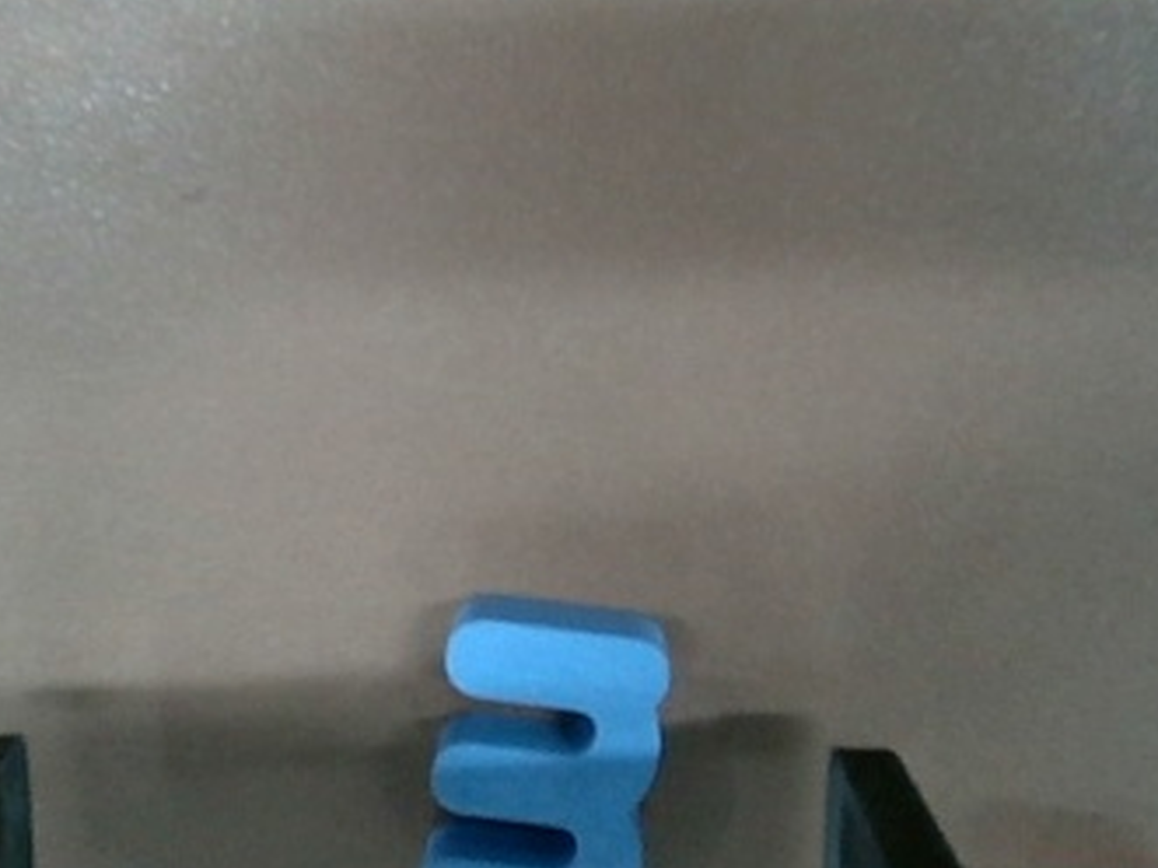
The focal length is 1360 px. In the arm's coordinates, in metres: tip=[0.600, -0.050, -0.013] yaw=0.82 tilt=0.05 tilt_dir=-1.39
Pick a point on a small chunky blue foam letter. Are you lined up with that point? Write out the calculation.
Small chunky blue foam letter: pixel (540, 845)
Spot straight below the gripper: (429, 811)
Offset right in the picture ~ 0.014 m
Offset up in the picture ~ 0.002 m
Picture right, in the arm's axes = (cos(yaw), sin(yaw)) = (cos(0.82), sin(0.82)) = (0.682, 0.731)
Picture up, in the arm's axes = (-sin(yaw), cos(yaw)) = (-0.731, 0.682)
Move = offset right * picture right + offset up * picture up = 0.014 * (0.682, 0.731) + 0.002 * (-0.731, 0.682) = (0.008, 0.012) m
New position = tip + move = (0.600, -0.050) + (0.008, 0.012) = (0.608, -0.038) m
Length of the move = sqrt(0.008**2 + 0.012**2) = 0.014 m
Lined up (within 0.02 m)? 0.014 < 0.02, so yes
